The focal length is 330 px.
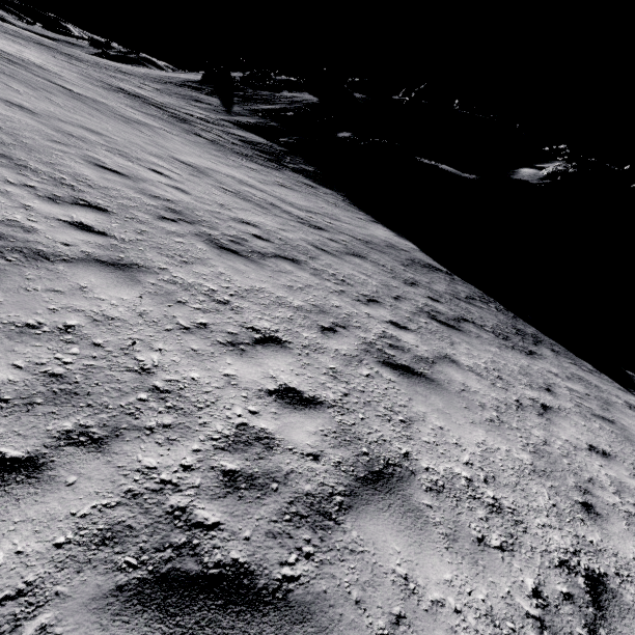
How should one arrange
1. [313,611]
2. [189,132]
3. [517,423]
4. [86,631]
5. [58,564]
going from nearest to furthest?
1. [86,631]
2. [58,564]
3. [313,611]
4. [517,423]
5. [189,132]

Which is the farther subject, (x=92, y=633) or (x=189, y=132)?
(x=189, y=132)

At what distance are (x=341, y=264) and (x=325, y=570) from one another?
830 centimetres

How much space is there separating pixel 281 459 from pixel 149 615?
1323mm

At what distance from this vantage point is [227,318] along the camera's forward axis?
14.6 feet

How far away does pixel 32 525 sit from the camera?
1.73 m

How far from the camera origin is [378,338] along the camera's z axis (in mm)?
6073

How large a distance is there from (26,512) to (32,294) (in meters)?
2.29

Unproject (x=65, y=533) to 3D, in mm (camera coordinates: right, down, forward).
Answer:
(-1358, 1169, 1762)

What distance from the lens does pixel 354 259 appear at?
35.9ft

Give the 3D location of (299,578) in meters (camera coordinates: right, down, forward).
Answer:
(-0.11, 1.65, 2.07)

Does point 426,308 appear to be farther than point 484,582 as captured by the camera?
Yes

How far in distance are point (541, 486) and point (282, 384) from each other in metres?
3.51

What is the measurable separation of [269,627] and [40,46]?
154ft

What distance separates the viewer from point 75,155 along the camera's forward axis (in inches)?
308

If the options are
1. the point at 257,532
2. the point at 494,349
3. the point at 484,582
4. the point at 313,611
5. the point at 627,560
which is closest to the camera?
the point at 313,611

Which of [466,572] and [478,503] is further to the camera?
[478,503]

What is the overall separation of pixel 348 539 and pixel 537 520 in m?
2.49

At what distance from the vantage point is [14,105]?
29.9ft

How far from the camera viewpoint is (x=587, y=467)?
517cm

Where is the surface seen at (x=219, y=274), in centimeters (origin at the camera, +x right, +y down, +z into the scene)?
(-164, -72, 555)

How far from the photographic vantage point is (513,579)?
109 inches

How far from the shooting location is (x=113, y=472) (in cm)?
213
